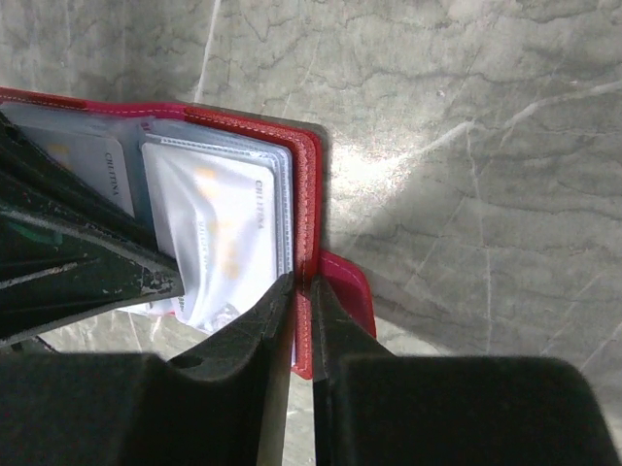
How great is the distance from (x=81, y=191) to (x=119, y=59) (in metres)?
0.054

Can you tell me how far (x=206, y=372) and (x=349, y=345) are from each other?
0.029m

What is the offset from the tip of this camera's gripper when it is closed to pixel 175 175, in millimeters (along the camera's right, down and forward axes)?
(-46, -39, 5)

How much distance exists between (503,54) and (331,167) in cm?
5.6

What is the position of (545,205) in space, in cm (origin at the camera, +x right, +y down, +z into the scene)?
(5.6, -0.7, 10.0)

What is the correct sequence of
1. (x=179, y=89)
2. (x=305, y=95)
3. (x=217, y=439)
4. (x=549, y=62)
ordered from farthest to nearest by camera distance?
(x=179, y=89), (x=305, y=95), (x=549, y=62), (x=217, y=439)

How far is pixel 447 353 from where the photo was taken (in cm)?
13.5

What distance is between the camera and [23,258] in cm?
15.2

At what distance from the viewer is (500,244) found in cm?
11.0

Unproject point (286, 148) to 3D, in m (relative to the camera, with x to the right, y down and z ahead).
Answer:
(-0.008, -0.026, 0.131)

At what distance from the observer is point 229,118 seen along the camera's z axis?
14.2 centimetres

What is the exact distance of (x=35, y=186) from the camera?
0.478 feet

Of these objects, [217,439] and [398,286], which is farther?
[398,286]

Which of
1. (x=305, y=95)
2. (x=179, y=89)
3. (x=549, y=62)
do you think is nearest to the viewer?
(x=549, y=62)

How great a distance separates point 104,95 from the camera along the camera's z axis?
18.1cm

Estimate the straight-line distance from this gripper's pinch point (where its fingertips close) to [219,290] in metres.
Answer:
0.041

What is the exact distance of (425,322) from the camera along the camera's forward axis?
0.135m

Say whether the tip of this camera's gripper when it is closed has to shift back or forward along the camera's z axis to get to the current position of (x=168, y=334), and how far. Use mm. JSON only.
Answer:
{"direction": "forward", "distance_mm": 91}

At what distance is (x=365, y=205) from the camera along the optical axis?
129 millimetres

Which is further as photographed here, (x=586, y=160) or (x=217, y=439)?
(x=586, y=160)

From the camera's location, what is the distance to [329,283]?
14.6 cm

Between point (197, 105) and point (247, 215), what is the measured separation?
0.144ft

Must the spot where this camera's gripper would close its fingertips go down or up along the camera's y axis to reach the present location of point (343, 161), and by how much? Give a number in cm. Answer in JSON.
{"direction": "up", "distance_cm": 3.9}

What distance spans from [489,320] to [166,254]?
12.2cm

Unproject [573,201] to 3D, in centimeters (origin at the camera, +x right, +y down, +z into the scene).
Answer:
(6.1, -0.7, 9.6)

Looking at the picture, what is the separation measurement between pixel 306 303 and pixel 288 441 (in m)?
0.104
